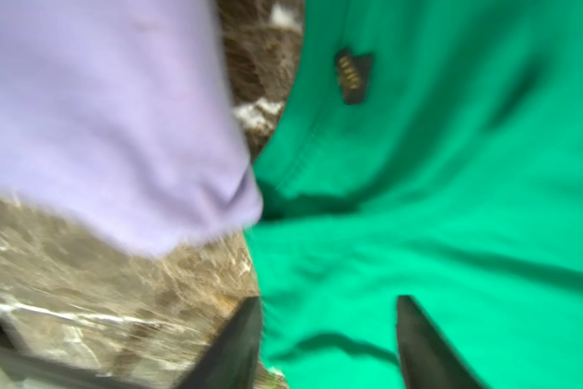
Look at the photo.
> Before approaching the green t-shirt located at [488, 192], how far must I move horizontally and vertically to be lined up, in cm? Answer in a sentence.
7.5 cm to the right and 2.6 cm up should do it.
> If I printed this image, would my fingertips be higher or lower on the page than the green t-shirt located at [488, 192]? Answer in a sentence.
In the image, the fingertips appear lower than the green t-shirt located at [488, 192].
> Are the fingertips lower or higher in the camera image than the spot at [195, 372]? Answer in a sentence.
The fingertips are higher in the camera image.
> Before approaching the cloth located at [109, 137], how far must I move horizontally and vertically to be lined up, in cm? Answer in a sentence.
7.2 cm to the left and 5.9 cm up should do it.
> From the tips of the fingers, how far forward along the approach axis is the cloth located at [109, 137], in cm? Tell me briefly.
I'd say 1.5 cm.
